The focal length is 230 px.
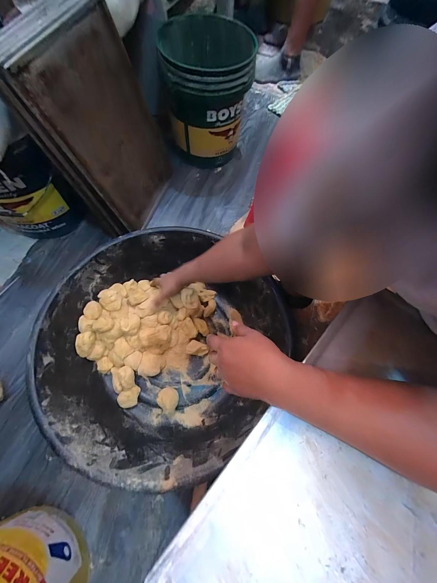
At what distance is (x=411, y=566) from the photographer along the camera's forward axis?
20.8cm

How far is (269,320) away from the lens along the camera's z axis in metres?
0.571

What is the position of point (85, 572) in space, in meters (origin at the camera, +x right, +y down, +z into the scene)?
(-0.261, 0.550, 0.444)

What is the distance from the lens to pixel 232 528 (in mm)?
215

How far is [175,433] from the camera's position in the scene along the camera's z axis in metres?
0.530

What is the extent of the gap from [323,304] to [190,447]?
0.545 metres

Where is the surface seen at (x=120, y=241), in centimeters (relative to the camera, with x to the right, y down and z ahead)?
(-25.4, -12.9, 58.4)

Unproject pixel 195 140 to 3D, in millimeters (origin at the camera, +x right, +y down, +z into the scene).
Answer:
(-80, -526, 790)

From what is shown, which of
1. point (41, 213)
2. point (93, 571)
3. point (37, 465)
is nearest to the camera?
point (93, 571)

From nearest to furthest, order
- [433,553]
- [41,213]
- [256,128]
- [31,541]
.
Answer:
[433,553], [31,541], [41,213], [256,128]

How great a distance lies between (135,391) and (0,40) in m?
0.694

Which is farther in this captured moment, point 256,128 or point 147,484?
point 256,128

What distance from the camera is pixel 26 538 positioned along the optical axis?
37.0 cm

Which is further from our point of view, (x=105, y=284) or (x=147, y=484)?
(x=105, y=284)

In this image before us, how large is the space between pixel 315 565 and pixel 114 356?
52.3cm

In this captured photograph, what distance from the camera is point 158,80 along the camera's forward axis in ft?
2.042

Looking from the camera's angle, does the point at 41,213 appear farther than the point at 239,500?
Yes

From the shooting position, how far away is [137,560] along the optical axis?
45.7cm

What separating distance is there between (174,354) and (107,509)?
1.139ft

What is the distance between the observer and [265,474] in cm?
23.8

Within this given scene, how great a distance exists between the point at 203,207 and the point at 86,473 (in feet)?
2.585

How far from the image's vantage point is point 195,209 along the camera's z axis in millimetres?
838

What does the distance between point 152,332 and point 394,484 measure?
19.77 inches
